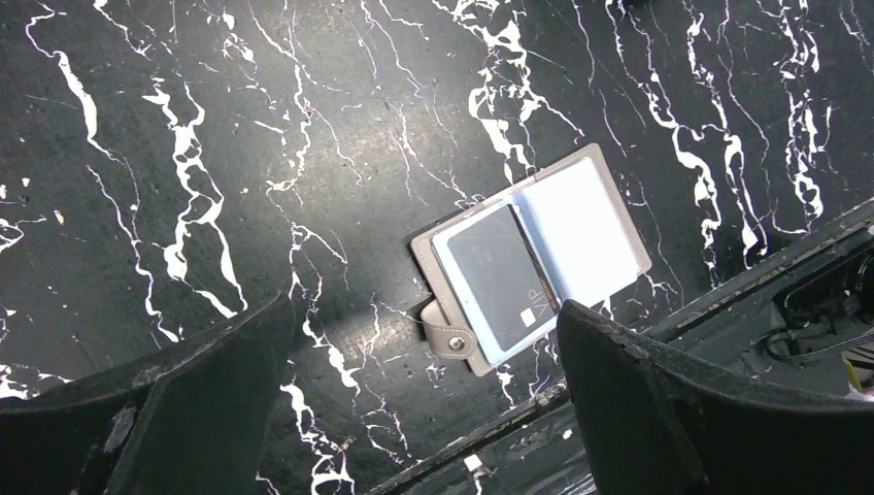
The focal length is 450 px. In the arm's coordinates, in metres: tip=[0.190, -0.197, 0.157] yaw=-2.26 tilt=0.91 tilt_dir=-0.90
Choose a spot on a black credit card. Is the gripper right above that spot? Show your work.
Black credit card: at (490, 248)
Going straight down, the gripper lands at: (365, 280)
Offset right in the picture ≈ 0.080 m
Offset up in the picture ≈ 0.021 m
Picture right, in the arm's axes = (cos(yaw), sin(yaw)) = (cos(-2.26), sin(-2.26)) = (-0.636, -0.772)
Picture up, in the arm's axes = (-sin(yaw), cos(yaw)) = (0.772, -0.636)
Move = offset right · picture right + offset up · picture up = 0.080 · (-0.636, -0.772) + 0.021 · (0.772, -0.636) = (-0.035, -0.075) m
New position = tip + move = (0.190, -0.197) + (-0.035, -0.075) = (0.155, -0.272) m
Length of the move = √((-0.035)² + (-0.075)²) = 0.083 m
Lined up (within 0.02 m)? 0.083 ≥ 0.02, so no
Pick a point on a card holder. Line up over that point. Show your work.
Card holder: at (450, 335)
Going straight down, the gripper lands at: (365, 280)
Offset right in the picture ≈ 0.053 m
Offset up in the picture ≈ -0.035 m
Picture right, in the arm's axes = (cos(yaw), sin(yaw)) = (cos(-2.26), sin(-2.26)) = (-0.636, -0.772)
Picture up, in the arm's axes = (-sin(yaw), cos(yaw)) = (0.772, -0.636)
Move = offset right · picture right + offset up · picture up = 0.053 · (-0.636, -0.772) + (-0.035) · (0.772, -0.636) = (-0.061, -0.019) m
New position = tip + move = (0.190, -0.197) + (-0.061, -0.019) = (0.129, -0.216) m
Length of the move = √((-0.061)² + (-0.019)²) = 0.064 m
Lined up to begin with (within 0.02 m)? 0.064 ≥ 0.02, so no
